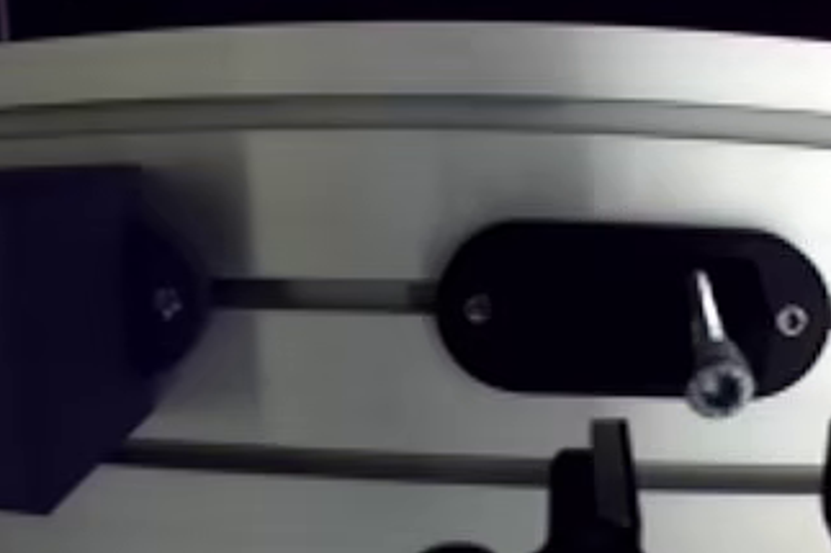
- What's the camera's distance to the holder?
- Looking through the camera, the holder is about 255 mm away.
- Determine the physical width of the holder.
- The holder measures 45 mm across.
